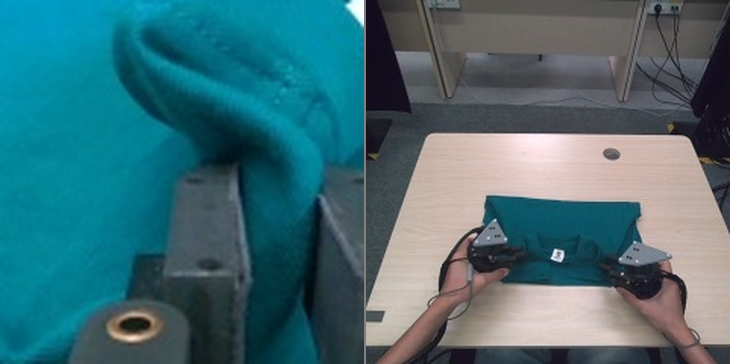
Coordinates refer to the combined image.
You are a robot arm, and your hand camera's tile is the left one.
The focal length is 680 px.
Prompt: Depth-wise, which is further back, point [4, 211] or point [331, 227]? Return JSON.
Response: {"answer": "point [4, 211]"}

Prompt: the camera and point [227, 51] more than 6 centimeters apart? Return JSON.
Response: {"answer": true}

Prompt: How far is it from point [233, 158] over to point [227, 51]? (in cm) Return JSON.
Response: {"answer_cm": 1.7}

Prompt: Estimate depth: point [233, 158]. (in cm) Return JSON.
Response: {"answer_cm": 10.6}

